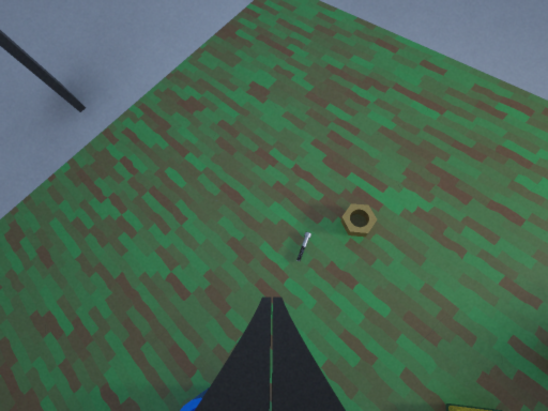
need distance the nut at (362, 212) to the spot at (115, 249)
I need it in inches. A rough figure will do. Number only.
14

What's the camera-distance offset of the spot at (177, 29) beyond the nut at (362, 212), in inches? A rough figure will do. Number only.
60

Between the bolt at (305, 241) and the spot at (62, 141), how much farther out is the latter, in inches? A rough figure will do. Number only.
52

